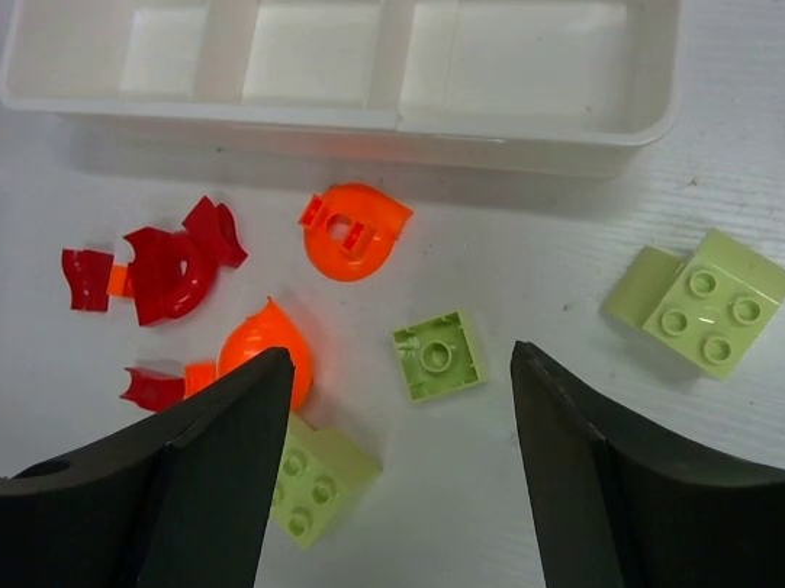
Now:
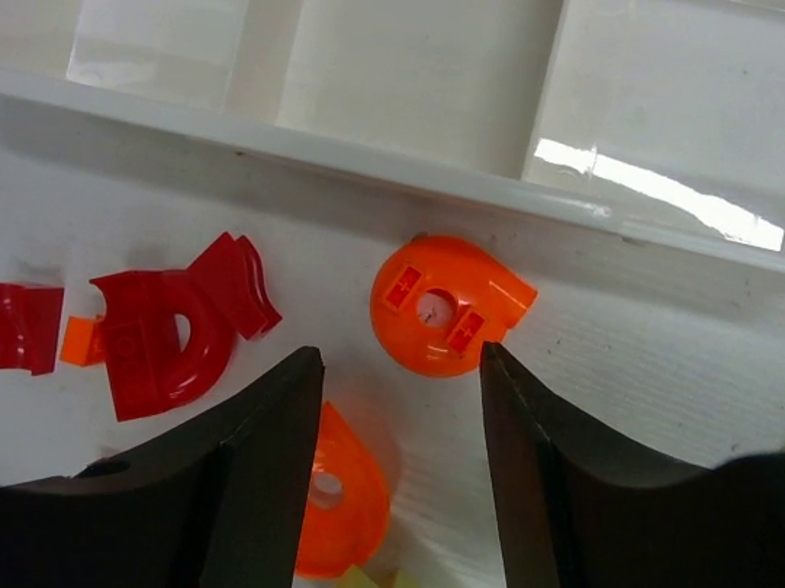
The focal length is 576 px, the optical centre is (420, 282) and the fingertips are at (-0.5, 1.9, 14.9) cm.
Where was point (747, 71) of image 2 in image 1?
[542, 37]
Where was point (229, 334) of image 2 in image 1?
[213, 268]
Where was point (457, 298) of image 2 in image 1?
[353, 219]
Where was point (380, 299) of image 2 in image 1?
[302, 226]
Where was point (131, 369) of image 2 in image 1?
[148, 292]
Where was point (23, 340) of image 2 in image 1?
[88, 289]
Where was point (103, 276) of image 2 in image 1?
[131, 233]
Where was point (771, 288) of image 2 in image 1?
[578, 185]
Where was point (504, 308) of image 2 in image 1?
[388, 222]
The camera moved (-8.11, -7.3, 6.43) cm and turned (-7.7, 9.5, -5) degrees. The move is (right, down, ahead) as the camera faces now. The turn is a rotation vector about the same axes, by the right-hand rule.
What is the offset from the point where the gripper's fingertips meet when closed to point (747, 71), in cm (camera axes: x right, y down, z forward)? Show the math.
In image 1: (542, 37)
Lens distortion: small
Without the rotation = (542, 37) rotated by (7.7, -9.5, 5) degrees = (475, -45)
Parallax in x = 475 - 747 = -272 px
Pixels from centre = 475 - 420 = 55 px
Depth = (focal length * move right - pixels from centre * move ahead) / parallax = (576 * (-8.11) - 55 * 6.43) / (-272) = (-4671.36 - 353.65) / (-272) = -5025.01 / (-272) = 18.5 cm
Right of the camera ~ 10.7 cm
Down from the camera ~ -6.9 cm
From the fingertips = (right, down, depth) - fingertips = (10.7, -6.9, 18.5) - (-0.5, 1.9, 14.9) = (11.2, -8.8, 3.6) cm
Between the fingers? no
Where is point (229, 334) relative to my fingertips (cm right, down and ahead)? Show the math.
In image 1: (213, 268)
Lens distortion: small
Without the rotation = (213, 268) rotated by (7.7, -9.5, 5) degrees = (99, 161)
Parallax in y = 161 - 334 = -173 px
Pixels from centre = 161 - 282 = -121 px
Depth = (focal length * move down - pixels from centre * move ahead) / parallax = (576 * (-7.3) - (-121) * 6.43) / (-173) = (-4204.8 - (-778.03)) / (-173) = -3426.77 / (-173) = 19.8 cm
Right of the camera = (x - centre x) * depth / focal length = (229 - 420) * 19.8 / 576 = -6.6 cm
Down from the camera = (y - centre y) * depth / focal length = (334 - 282) * 19.8 / 576 = 1.8 cm
From the fingertips = (right, down, depth) - fingertips = (-6.6, 1.8, 19.8) - (-0.5, 1.9, 14.9) = (-6.1, -0.1, 4.9) cm
Between the fingers? no
